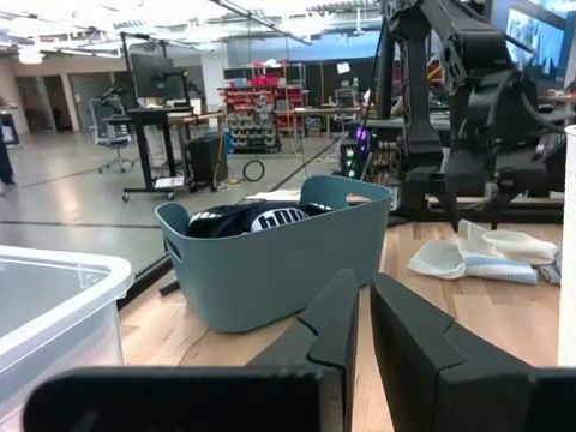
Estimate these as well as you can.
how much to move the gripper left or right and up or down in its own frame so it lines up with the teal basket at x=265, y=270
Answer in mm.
left: 67 mm; down: 110 mm
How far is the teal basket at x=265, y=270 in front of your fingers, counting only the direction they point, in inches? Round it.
9 in
